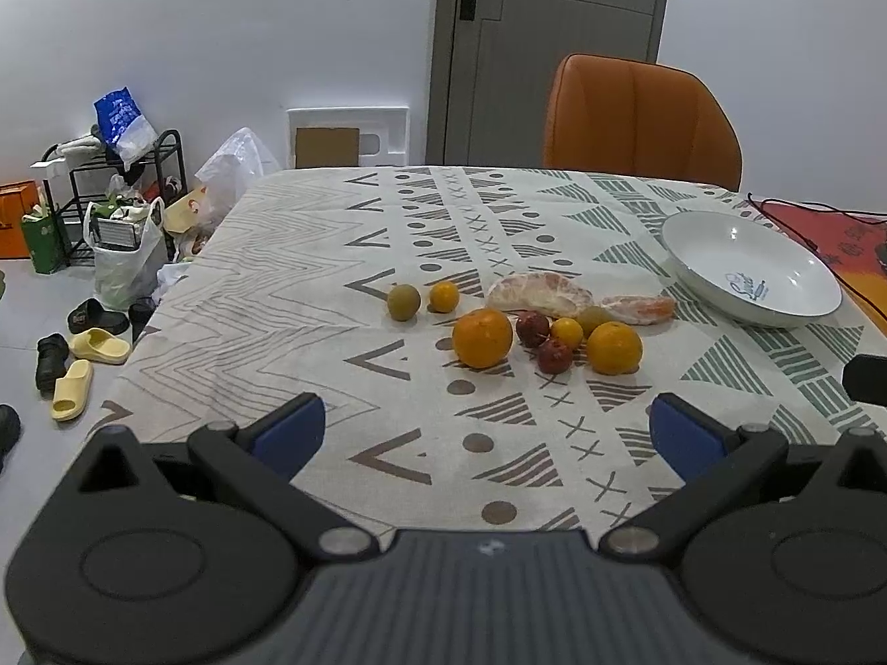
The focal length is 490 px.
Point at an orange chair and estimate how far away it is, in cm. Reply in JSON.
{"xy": [638, 122], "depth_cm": 95.2}
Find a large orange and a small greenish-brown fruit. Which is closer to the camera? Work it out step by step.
Large orange: at (482, 337), depth ≈ 32.0 cm
Small greenish-brown fruit: at (403, 302), depth ≈ 36.2 cm
Compare the depths: 32.0 < 36.2
Answer: large orange
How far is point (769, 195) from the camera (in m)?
1.230
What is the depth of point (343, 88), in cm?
165.0
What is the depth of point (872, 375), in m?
0.146
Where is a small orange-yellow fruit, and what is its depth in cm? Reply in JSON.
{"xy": [443, 296], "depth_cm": 37.7}
